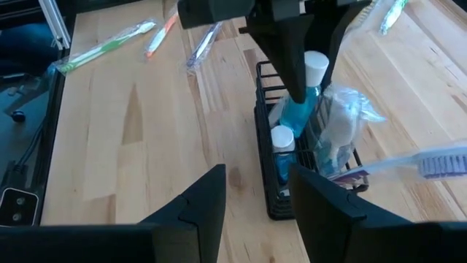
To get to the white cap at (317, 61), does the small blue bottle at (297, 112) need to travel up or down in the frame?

up

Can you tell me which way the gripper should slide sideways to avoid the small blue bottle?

left

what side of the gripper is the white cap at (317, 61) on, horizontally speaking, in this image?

right

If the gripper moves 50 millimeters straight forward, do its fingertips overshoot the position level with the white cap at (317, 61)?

no

